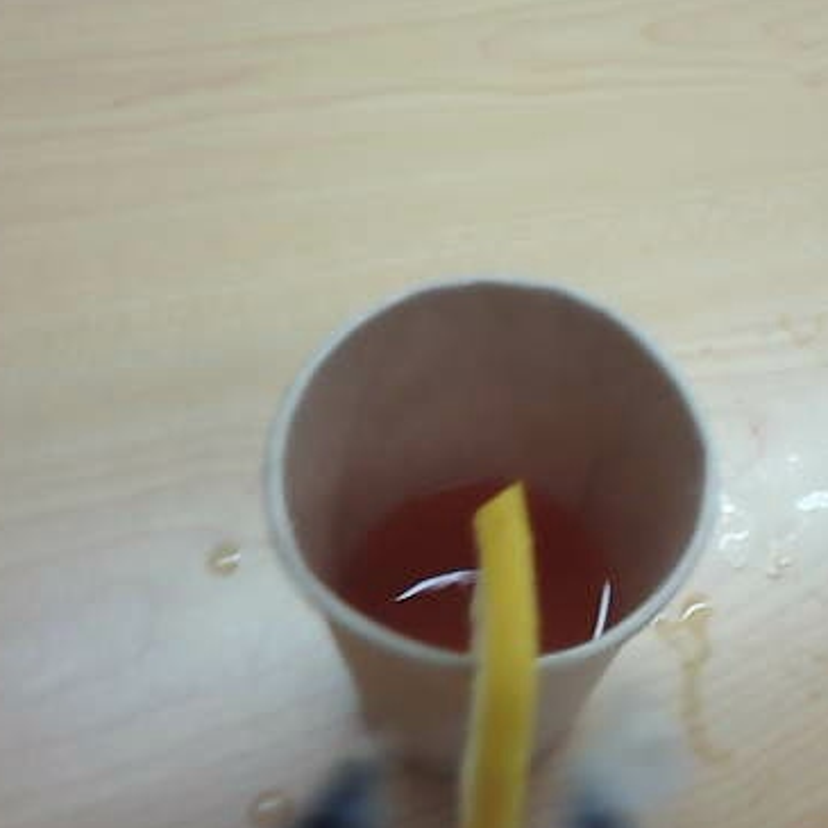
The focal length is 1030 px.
What is the depth gap between the gripper fingertips and the cup at (348, 432), along the approach direction only? Roughly is fine. Reply in plain English. Along the tool axis, the cup at (348, 432) sits beyond the tool tip by 10cm.
Quick one: fingertip distance to the slice at (500, 683)? Roughly is fine. Reply in plain English. The straight-line distance between the gripper tips and the slice at (500, 683) is 3cm.
Could you tell me how far to the left or right the cup at (348, 432) is from the fingers? Roughly is fine. Reply in plain English. The lateral shift required before the jaws line up with the cup at (348, 432) is 3cm to the left.
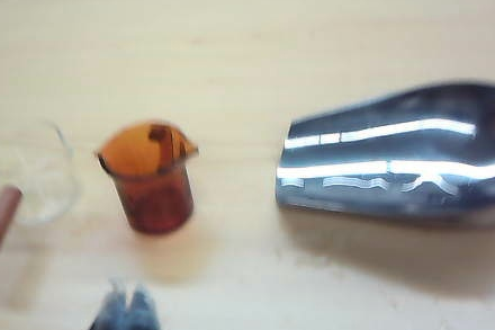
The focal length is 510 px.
What is the depth gap between the gripper fingertips and the shiny metal shaker at (406, 155), along the approach direction only? Roughly is fine. Reply in plain English. Along the tool axis, the shiny metal shaker at (406, 155) sits beyond the tool tip by 22cm.
Could you tell me how far to the left or right the shiny metal shaker at (406, 155) is from the fingers? Roughly is fine. Reply in plain English. The lateral shift required before the jaws line up with the shiny metal shaker at (406, 155) is 16cm to the right.
